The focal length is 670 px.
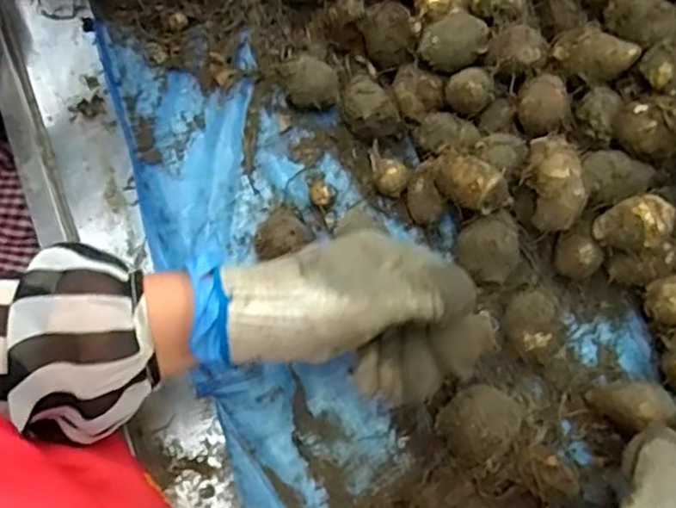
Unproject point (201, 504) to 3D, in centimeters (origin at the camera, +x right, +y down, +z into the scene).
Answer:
(-9.0, 16.5, 44.3)

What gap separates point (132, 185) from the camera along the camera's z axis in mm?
519

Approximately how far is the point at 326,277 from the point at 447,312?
0.067 metres

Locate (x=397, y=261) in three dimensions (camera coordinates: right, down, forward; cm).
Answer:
(3.3, 0.4, 37.7)

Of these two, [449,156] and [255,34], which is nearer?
[449,156]

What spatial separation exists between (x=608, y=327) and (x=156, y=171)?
35.3 cm

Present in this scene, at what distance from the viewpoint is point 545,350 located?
1.452 feet

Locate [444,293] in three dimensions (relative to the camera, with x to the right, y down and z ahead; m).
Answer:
(0.056, 0.021, 0.358)

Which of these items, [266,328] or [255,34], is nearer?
[266,328]

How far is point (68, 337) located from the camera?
1.108 ft

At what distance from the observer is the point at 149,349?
1.170 ft

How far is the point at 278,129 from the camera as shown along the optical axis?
0.531 metres

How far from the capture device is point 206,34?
557 millimetres

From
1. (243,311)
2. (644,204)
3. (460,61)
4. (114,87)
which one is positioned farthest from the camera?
(114,87)

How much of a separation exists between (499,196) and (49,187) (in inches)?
12.88

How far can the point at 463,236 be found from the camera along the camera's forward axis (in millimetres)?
468

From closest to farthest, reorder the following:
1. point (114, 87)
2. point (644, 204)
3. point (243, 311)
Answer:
1. point (243, 311)
2. point (644, 204)
3. point (114, 87)

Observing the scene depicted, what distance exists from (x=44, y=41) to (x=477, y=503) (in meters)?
0.492

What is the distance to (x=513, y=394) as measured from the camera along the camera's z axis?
45.7 centimetres

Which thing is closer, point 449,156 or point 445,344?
point 445,344

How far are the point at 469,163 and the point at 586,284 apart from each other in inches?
4.73

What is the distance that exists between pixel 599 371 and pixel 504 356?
0.067 m

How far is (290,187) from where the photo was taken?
1.683 ft
